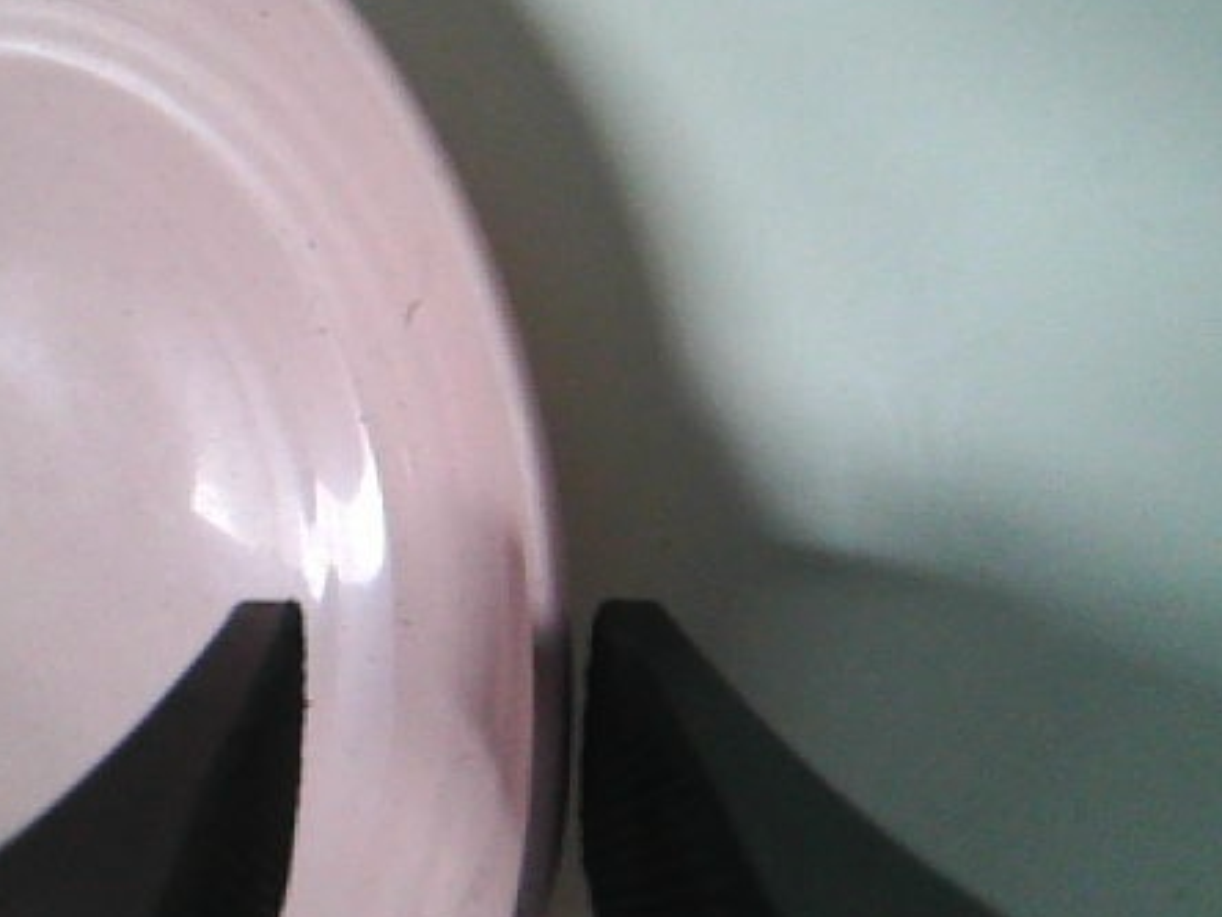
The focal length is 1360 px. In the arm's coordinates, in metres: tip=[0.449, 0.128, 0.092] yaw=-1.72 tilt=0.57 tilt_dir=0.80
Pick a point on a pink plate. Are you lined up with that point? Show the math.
Pink plate: at (50, 114)
Going straight down, the gripper lands at: (522, 661)
Gap right in the image: about -0.081 m
Gap up in the image: about 0.060 m
Image right, in the arm's axes = (cos(yaw), sin(yaw)) = (cos(-1.72), sin(-1.72)) = (-0.149, -0.989)
Image up, in the arm's axes = (-sin(yaw), cos(yaw)) = (0.989, -0.149)
Move = gap right * image right + gap up * image up = -0.081 * (-0.149, -0.989) + 0.060 * (0.989, -0.149) = (0.071, 0.071) m
Goal = tip + move = (0.449, 0.128) + (0.071, 0.071) = (0.520, 0.199) m
Length of the move = sqrt(0.071^2 + 0.071^2) = 0.100 m
Lined up (within 0.02 m)? 0.100 >= 0.02, so no
